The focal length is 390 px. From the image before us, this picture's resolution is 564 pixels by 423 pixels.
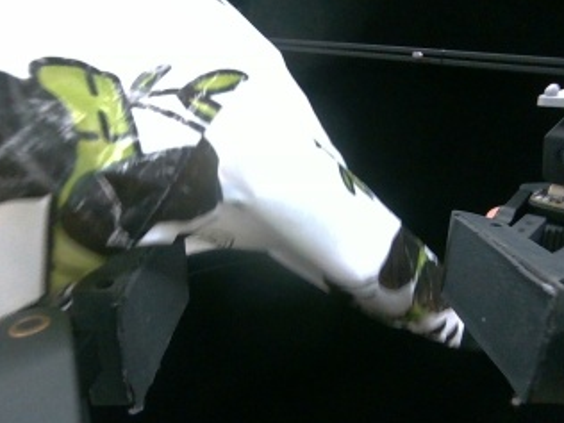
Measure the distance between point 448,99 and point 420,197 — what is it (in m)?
0.310

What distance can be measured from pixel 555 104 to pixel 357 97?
1.141 m

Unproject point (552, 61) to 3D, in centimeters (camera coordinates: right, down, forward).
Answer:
(66.9, -37.1, 95.6)

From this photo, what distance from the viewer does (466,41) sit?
105.9cm

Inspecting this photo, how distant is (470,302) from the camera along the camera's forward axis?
0.311 ft

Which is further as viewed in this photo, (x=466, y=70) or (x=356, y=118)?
(x=356, y=118)

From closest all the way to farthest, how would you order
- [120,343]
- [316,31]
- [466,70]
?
[120,343] < [466,70] < [316,31]

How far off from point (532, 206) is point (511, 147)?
3.315ft

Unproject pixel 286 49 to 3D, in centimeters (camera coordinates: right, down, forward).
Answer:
(1.5, -57.2, 136.3)

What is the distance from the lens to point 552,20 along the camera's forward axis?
94.6 centimetres

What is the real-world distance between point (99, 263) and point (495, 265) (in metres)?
0.083

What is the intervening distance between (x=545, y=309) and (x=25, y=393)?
0.084 m

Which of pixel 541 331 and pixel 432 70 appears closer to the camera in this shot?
pixel 541 331

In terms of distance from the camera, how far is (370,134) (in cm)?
129.3

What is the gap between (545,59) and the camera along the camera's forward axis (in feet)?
3.156

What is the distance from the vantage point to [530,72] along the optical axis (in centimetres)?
98.2

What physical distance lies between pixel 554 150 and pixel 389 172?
1125 mm

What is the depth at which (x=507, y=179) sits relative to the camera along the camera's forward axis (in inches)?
42.85

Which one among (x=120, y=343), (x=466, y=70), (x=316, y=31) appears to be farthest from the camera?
(x=316, y=31)

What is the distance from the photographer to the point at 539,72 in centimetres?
97.1

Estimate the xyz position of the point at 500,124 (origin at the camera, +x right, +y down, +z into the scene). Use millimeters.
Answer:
(599, -240, 1060)

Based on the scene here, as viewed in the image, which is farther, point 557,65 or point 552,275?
point 557,65

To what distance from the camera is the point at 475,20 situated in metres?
1.033
